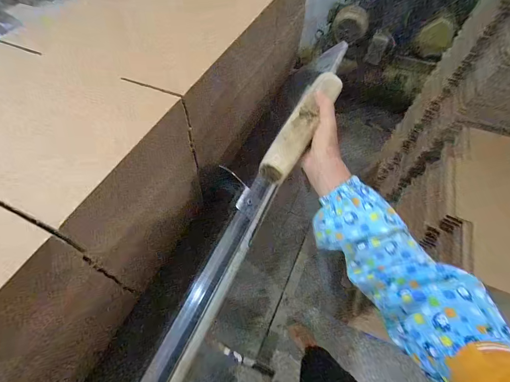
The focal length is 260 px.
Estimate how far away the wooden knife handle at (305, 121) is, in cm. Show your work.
Opposite edges: (334, 73), (268, 179)
Actual size ≈ 19.5 cm
Size in pixels = √((334 - 268)² + (179 - 73)²) = 125 px
Depth = focal length × actual size / size in pixels = 260 × 19.5 / 125 = 40.6 cm
